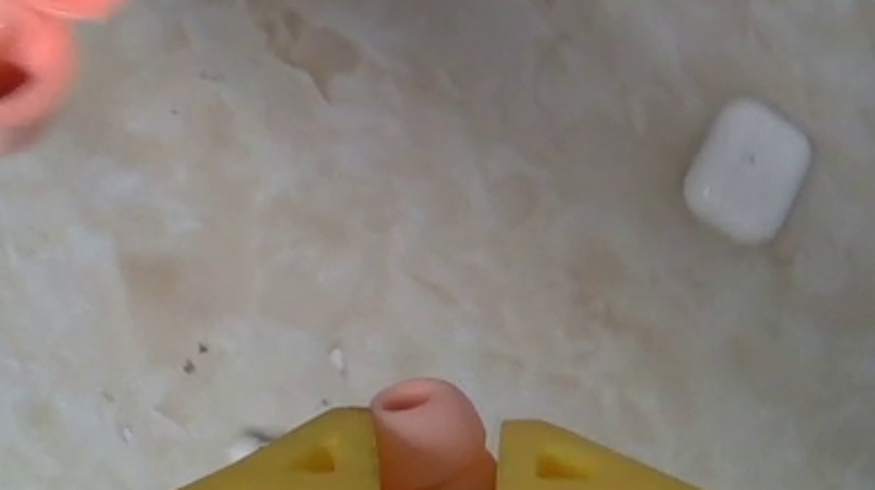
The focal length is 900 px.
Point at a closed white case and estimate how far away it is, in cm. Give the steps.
Position in the image: (747, 170)
Endpoints: (699, 147), (796, 195)
Apparent size = √((796 - 699)² + (195 - 147)²) = 108 px
True size ≈ 4.4 cm
Depth = focal length × true size / apparent size = 900 × 4.4 / 108 = 36.7 cm
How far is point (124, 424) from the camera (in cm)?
32.9
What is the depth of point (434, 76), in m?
0.39
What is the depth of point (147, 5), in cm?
38.2
